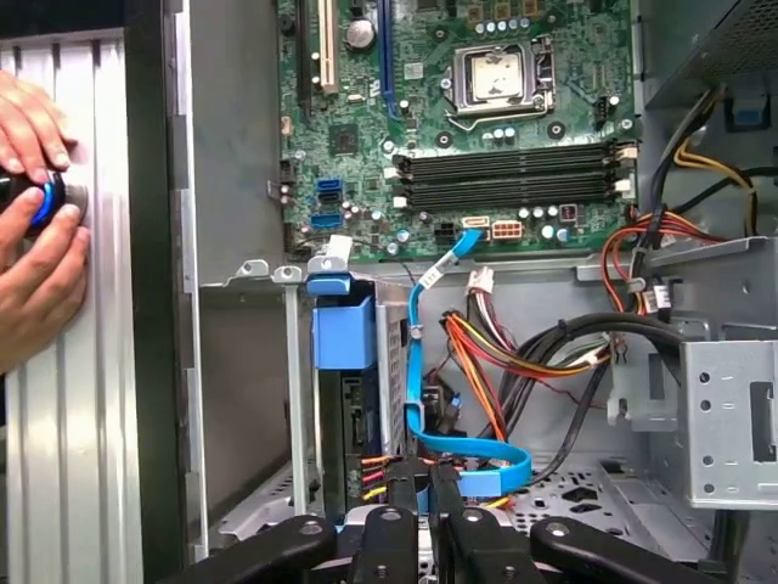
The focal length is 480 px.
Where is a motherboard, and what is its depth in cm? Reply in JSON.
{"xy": [439, 118], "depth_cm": 34.7}
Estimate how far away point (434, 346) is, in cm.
35.8
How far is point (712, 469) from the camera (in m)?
0.178
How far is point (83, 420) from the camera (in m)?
0.418
